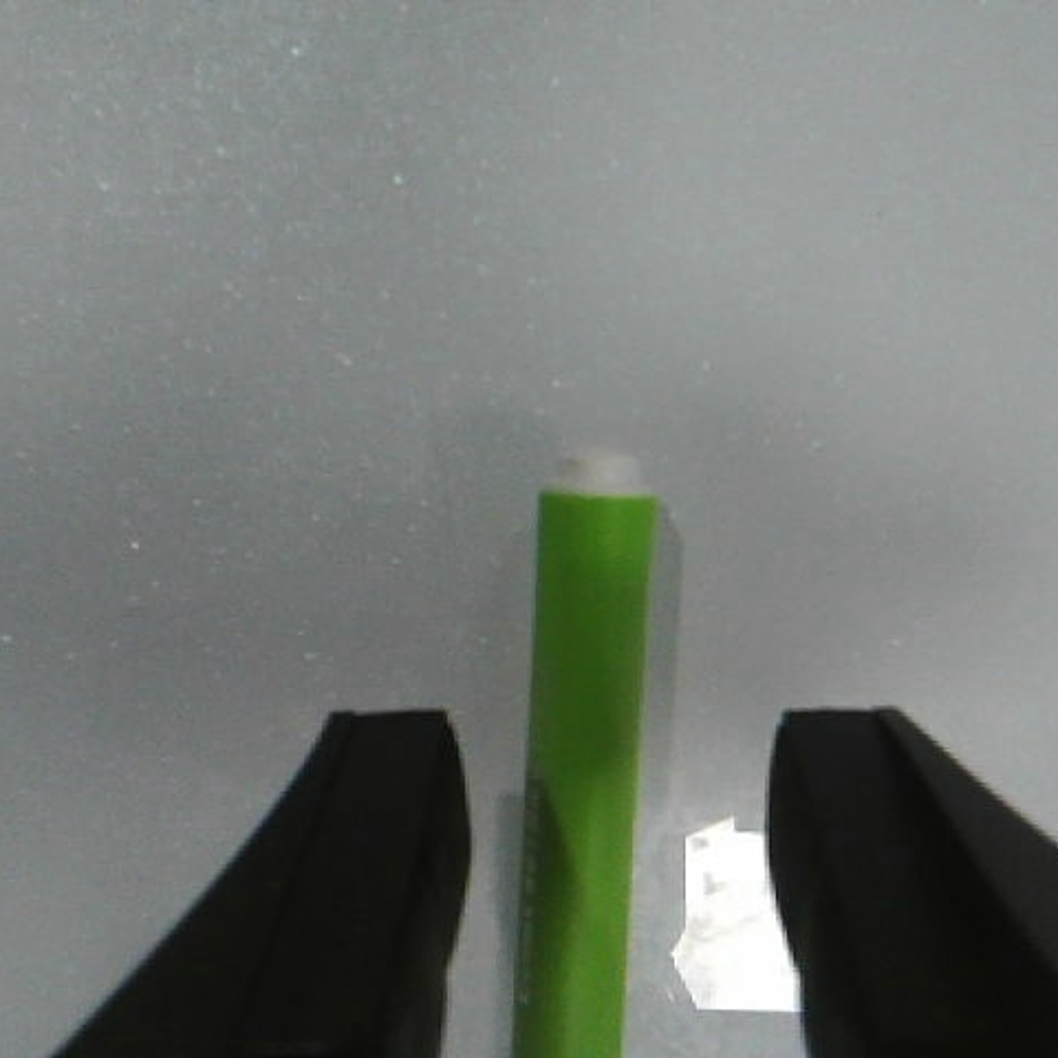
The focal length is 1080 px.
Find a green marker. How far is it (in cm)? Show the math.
Position in the image: (591, 748)
Edge pixels: (528, 755), (640, 761)
Size in the image = √((640 - 528)² + (761 - 755)²) = 112 px
True size ≈ 1.5 cm
Distance = focal length · true size / size in the image = 1080 · 1.5 / 112 = 14.5 cm
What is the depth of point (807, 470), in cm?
15.6
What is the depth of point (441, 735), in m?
0.105
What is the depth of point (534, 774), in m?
0.144
